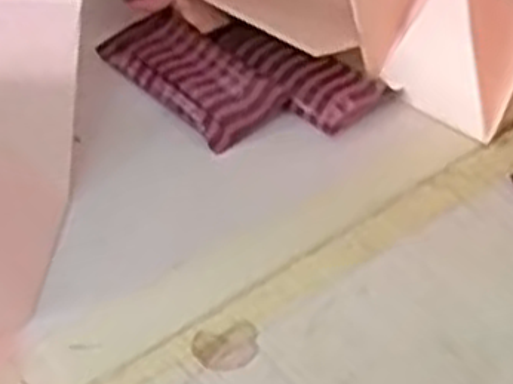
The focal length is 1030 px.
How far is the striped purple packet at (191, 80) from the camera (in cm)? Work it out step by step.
Endpoints: (130, 24), (256, 128)
Actual span ≈ 8.0 cm
Apparent span = √((256 - 130)² + (128 - 24)²) = 163 px
Depth = focal length × actual span / apparent span = 1030 × 8.0 / 163 = 50.6 cm
